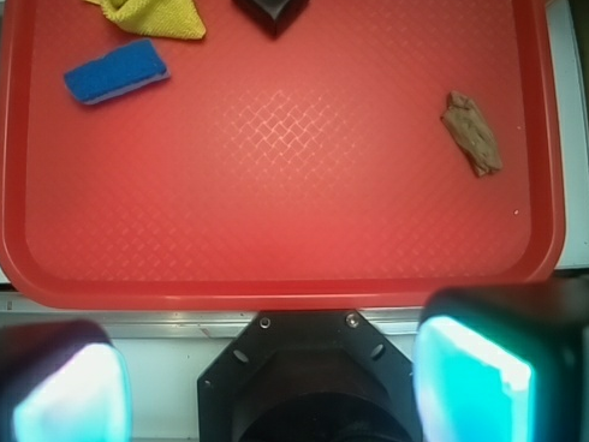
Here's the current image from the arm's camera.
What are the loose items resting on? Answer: They are resting on a red tray with a textured surface.
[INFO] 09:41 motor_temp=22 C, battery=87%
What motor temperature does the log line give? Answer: 22 C
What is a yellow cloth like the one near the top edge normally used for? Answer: Wiping and cleaning surfaces
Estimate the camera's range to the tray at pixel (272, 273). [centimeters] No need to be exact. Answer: 28
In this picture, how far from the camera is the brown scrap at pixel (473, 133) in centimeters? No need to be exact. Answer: 28
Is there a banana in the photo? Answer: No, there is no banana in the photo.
